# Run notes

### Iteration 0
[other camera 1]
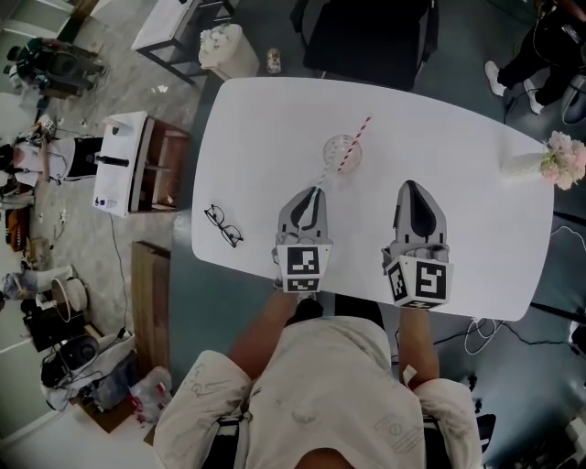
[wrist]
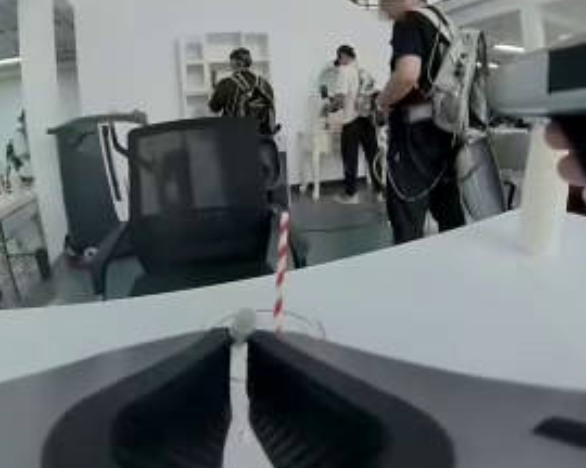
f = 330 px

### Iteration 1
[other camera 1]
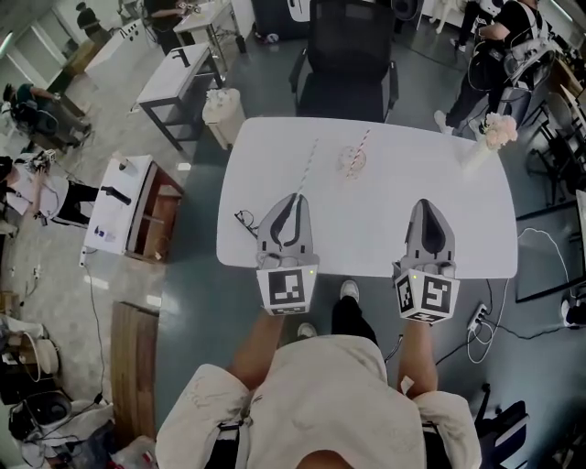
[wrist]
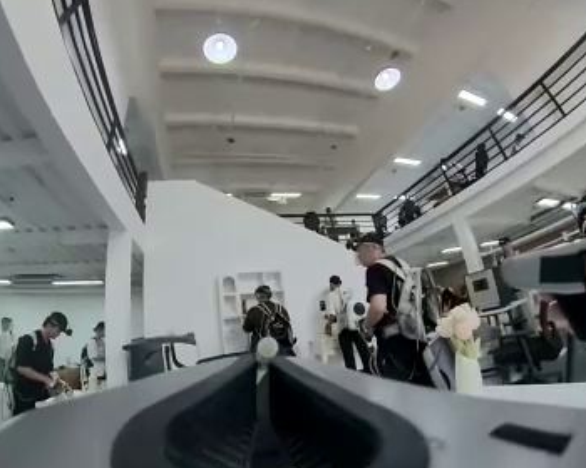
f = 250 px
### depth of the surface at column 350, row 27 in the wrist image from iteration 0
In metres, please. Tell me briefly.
3.90 meters.

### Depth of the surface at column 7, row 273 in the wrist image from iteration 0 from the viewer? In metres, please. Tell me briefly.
Maybe 2.00 meters.

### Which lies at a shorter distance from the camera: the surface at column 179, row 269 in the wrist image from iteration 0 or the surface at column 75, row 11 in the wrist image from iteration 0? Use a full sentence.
Pretty sure it's the surface at column 179, row 269 in the wrist image from iteration 0.

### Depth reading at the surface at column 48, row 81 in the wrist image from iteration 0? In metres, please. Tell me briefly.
Approximately 2.13 meters.

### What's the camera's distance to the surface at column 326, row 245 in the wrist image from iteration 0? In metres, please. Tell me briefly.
Depth: 2.90 meters.

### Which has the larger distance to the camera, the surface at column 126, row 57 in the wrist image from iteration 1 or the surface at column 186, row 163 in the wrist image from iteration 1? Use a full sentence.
The surface at column 186, row 163 in the wrist image from iteration 1 is farther.

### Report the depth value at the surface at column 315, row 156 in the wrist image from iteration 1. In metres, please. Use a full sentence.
The camera is 8.86 meters from the surface at column 315, row 156 in the wrist image from iteration 1.

